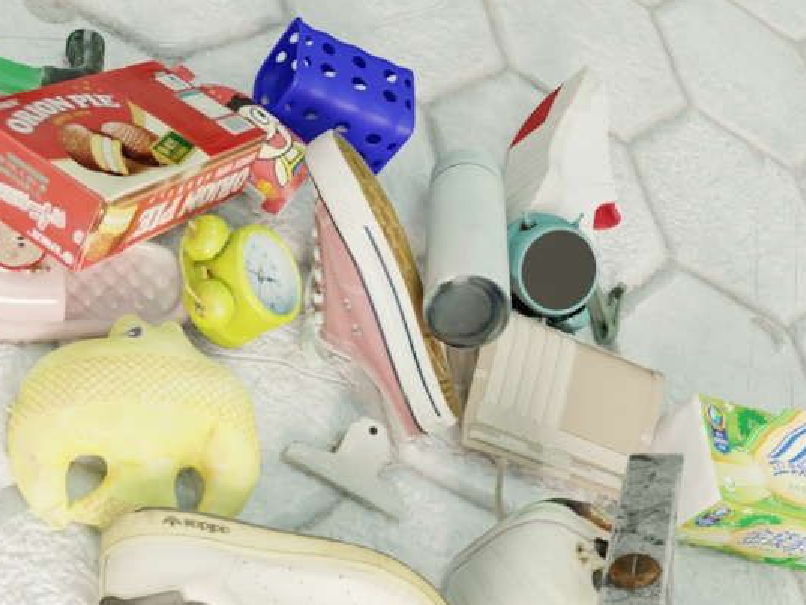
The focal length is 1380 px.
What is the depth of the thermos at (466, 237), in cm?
110.3
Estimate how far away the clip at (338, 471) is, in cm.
98.9
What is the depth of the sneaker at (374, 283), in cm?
103.9
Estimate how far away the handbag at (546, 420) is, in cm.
107.7
